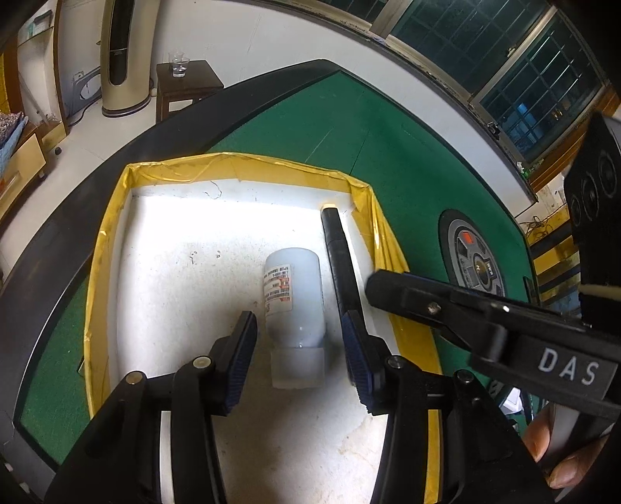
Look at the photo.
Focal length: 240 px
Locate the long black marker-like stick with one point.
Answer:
<339, 255>
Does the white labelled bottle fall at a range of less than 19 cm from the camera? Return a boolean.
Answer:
True
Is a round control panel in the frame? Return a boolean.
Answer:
True
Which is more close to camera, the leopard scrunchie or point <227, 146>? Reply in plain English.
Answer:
I don't see a leopard scrunchie.
